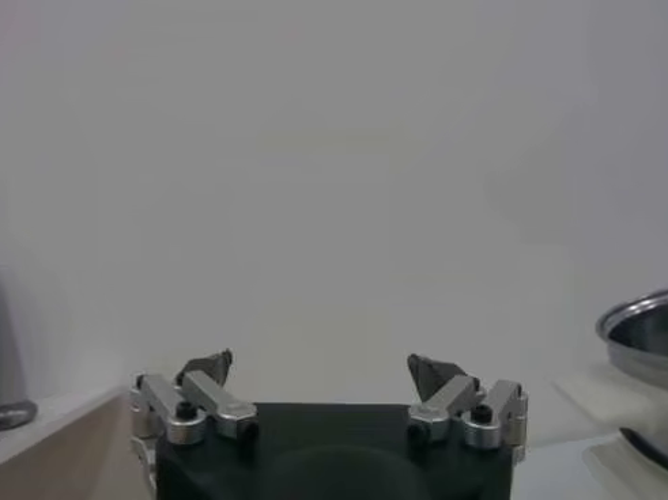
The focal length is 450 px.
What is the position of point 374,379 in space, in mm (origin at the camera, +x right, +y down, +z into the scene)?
(58, 189, 657)

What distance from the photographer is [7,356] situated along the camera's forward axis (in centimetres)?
71.5

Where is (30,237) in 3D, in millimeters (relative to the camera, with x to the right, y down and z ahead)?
(-504, -21, 705)

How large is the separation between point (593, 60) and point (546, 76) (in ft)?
0.202

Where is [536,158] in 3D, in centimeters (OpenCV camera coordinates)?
(27.3, -12.4, 62.3)

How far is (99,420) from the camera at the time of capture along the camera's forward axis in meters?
0.703

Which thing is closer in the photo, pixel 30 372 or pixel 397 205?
pixel 397 205

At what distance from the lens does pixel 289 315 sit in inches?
26.21

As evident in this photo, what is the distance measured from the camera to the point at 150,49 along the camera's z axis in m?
0.677

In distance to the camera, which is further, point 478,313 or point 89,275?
point 89,275

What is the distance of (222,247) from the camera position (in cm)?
67.2

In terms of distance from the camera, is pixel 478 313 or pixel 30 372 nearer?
pixel 478 313

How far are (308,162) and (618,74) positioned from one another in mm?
427

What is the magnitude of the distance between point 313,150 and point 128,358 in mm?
439

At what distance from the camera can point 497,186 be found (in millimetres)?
629

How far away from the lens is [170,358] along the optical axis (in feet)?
2.255

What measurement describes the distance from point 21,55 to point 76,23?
111 millimetres

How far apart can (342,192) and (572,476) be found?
0.453m

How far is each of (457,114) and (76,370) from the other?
0.711 meters

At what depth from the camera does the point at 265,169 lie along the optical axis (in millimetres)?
662

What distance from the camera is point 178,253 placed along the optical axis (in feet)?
2.231
